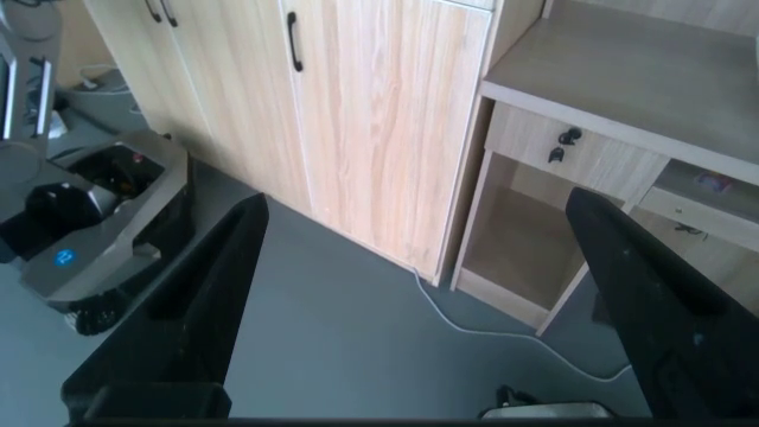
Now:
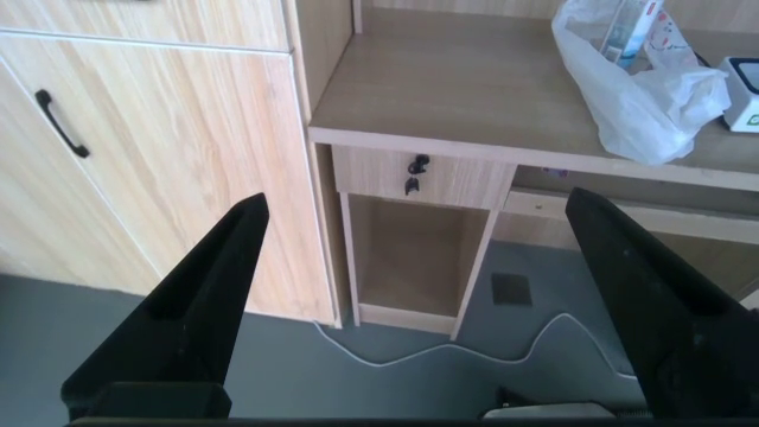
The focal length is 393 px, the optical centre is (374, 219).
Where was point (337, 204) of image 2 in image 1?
[479, 161]
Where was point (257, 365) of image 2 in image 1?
[358, 290]
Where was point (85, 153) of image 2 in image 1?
[300, 68]
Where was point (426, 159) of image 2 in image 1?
[578, 133]
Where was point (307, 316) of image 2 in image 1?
[413, 263]
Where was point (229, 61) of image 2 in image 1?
[439, 9]
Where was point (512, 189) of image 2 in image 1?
[656, 184]
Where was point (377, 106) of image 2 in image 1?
[547, 78]
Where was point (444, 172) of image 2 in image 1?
[591, 150]
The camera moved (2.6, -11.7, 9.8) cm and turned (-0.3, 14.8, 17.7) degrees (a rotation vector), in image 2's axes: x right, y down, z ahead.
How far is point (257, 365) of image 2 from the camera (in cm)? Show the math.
In image 1: (358, 290)
Lens distortion: small
With the camera's turn undone = (358, 290) rotated by (0.3, -14.8, -17.7) degrees = (278, 308)
Shift in y = 308 − 365 = -57 px
Pixels from centre = 308 − 219 = 89 px
Depth = (focal length × move down − pixels from centre × move ahead) / shift = (393 × (-11.7) − 89 × 9.8) / (-57) = (-4598.1 − 872.2) / (-57) = -5470.3 / (-57) = 96.0 cm
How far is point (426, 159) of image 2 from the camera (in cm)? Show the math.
In image 1: (578, 133)
Lens distortion: small
With the camera's turn undone = (578, 133) rotated by (0.3, -14.8, -17.7) degrees = (432, 99)
Shift in y = 99 − 159 = -60 px
Pixels from centre = 99 − 219 = -120 px
Depth = (focal length × move down − pixels from centre × move ahead) / shift = (393 × (-11.7) − (-120) × 9.8) / (-60) = (-4598.1 − (-1176)) / (-60) = -3422.1 / (-60) = 57.0 cm
